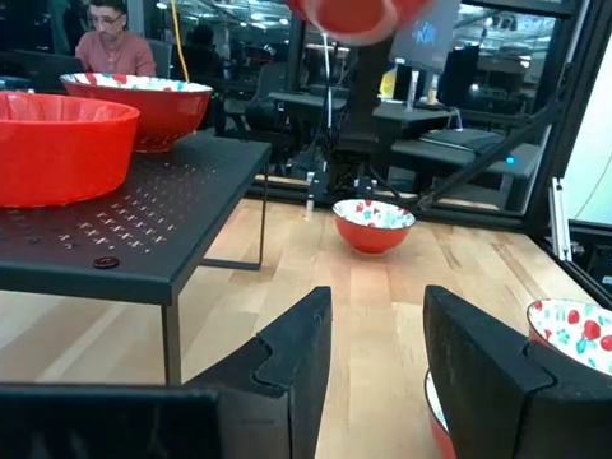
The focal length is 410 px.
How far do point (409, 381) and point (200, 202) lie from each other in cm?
23.0

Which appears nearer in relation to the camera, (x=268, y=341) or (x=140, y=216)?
(x=268, y=341)

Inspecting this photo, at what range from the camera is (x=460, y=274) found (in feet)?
1.805

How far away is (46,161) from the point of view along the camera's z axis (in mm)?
217

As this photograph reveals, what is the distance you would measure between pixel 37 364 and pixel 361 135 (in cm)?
52.6

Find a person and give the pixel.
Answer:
(115, 40)

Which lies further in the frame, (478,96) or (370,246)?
(478,96)

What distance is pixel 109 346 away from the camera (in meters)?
0.363

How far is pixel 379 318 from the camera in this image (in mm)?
435

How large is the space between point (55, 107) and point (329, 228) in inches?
17.19

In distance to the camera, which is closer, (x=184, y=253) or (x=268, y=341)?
(x=268, y=341)

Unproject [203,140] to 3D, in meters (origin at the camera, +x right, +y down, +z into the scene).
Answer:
(-0.108, -0.094, 0.446)

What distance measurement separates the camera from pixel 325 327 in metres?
0.090

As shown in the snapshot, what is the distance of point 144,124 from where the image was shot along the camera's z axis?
353 mm

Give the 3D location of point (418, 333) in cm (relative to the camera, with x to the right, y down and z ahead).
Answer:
(11.6, 10.7, 41.5)

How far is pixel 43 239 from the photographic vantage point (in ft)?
0.626

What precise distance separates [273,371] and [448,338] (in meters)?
0.039

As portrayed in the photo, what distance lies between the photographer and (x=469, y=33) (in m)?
2.213
